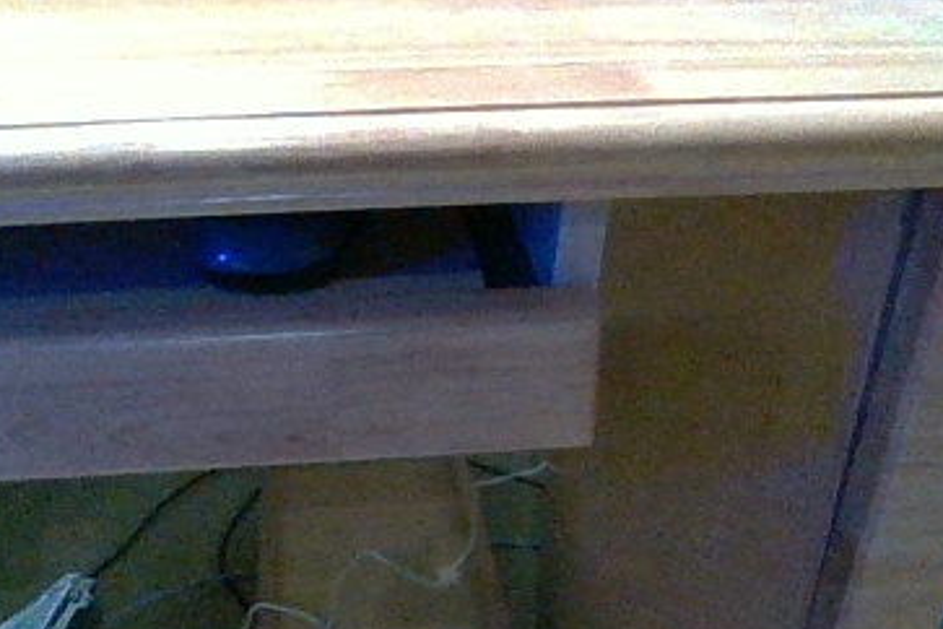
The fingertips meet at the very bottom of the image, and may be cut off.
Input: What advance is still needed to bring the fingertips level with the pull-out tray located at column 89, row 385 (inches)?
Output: 6.7 in
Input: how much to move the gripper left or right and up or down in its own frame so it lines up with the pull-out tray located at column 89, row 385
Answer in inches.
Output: 4.0 in left, 2.9 in down
